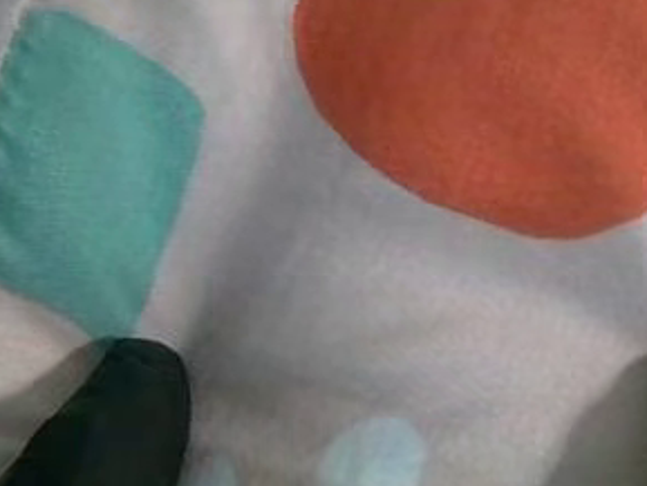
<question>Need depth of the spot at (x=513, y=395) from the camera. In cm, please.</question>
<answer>9.9</answer>
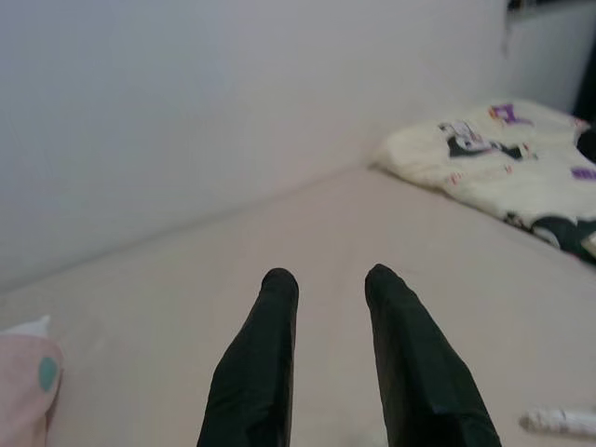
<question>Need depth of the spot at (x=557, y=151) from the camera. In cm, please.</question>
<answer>94.3</answer>
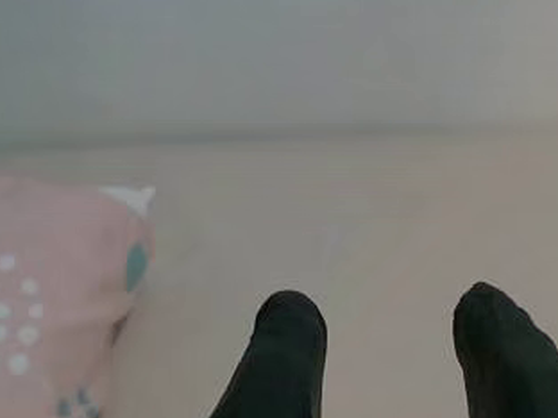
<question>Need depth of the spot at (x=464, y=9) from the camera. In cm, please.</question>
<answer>86.1</answer>
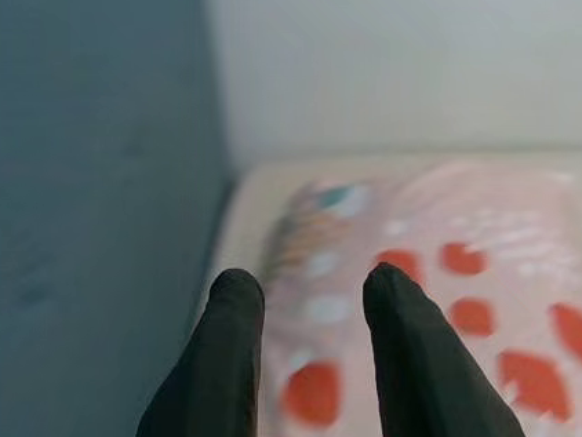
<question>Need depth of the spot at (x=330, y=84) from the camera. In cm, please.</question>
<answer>92.0</answer>
